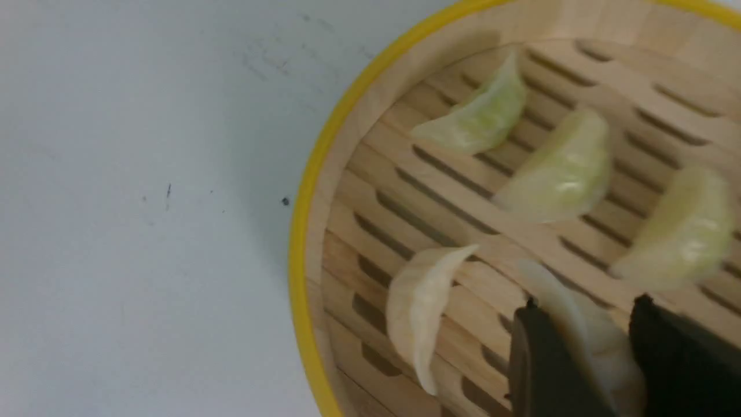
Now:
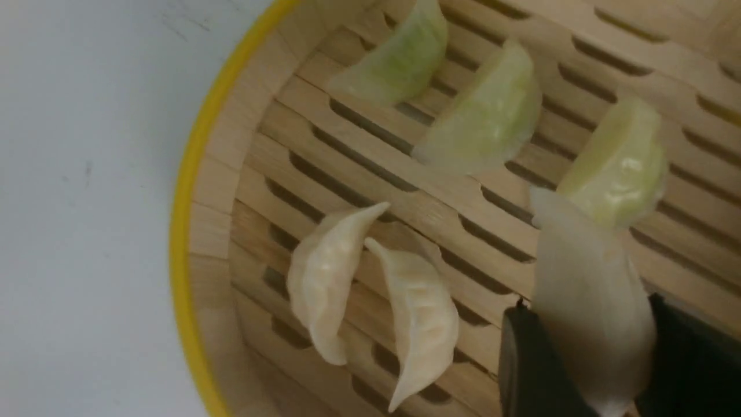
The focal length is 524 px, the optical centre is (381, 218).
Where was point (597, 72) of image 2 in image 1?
[659, 139]
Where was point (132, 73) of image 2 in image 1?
[211, 107]
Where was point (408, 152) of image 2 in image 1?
[489, 198]
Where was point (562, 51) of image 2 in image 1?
[626, 118]
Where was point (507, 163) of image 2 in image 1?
[582, 216]
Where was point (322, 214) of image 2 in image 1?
[409, 250]
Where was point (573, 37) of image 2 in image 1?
[635, 107]
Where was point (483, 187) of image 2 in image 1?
[561, 236]
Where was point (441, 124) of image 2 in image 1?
[523, 176]
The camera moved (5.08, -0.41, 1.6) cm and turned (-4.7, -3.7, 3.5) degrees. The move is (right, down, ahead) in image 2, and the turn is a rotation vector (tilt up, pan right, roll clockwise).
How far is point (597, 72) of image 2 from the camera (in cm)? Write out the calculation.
Match in image 1: (659, 139)
Lens distortion: small
Without the rotation = (659, 139) rotated by (4.7, 3.7, -3.5) degrees = (702, 72)
Shift in x = 702 - 597 = 105 px
Pixels from centre = 702 - 381 = 321 px
Depth = (focal length · move right - pixels from centre · move ahead) / shift = (524 · 5.08 - 321 · 1.6) / 105 = (2661.92 - 513.6) / 105 = 2148.32 / 105 = 20.5 cm
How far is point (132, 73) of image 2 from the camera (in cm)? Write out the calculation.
Match in image 1: (211, 107)
Lens distortion: small
Without the rotation = (211, 107) rotated by (4.7, 3.7, -3.5) degrees = (237, 73)
Shift in x = 237 - 132 = 105 px
Pixels from centre = 237 - 381 = -144 px
Depth = (focal length · move right - pixels from centre · move ahead) / shift = (524 · 5.08 - (-144) · 1.6) / 105 = (2661.92 - (-230.4)) / 105 = 2892.32 / 105 = 27.5 cm
